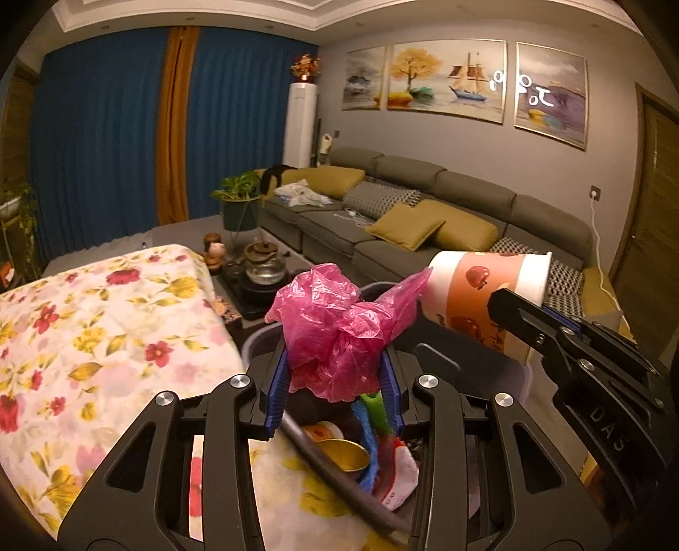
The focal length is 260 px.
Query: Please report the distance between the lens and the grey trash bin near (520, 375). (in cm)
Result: approx. 20.9cm
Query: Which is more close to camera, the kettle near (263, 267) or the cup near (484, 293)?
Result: the cup
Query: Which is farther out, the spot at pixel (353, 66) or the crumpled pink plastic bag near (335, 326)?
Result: the spot at pixel (353, 66)
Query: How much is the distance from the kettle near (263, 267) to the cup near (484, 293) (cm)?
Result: approx. 78.5cm
